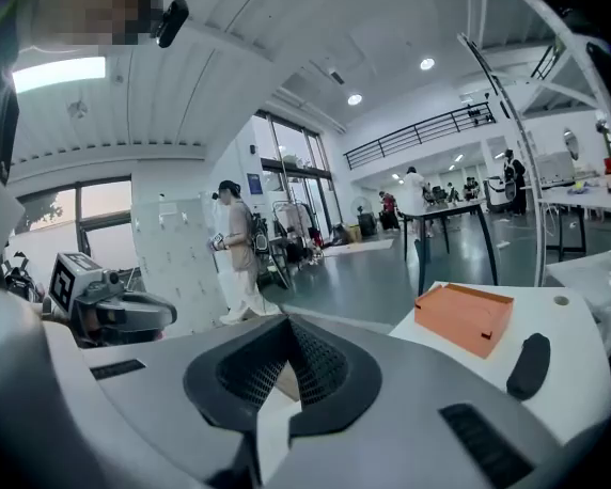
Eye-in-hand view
| depth to the spot at (412, 329) | 1.4 ft |
| depth to the spot at (168, 243) | 5.1 ft |
| depth to the spot at (322, 293) | 6.6 ft |
| depth to the spot at (240, 123) | 5.6 ft |
| depth to the spot at (298, 216) | 11.4 ft |
| depth to the spot at (223, 256) | 6.9 ft |
| the spot at (313, 309) range from camera | 5.5 ft |
| spatial distance the spot at (322, 293) to the spot at (240, 123) | 8.2 ft |
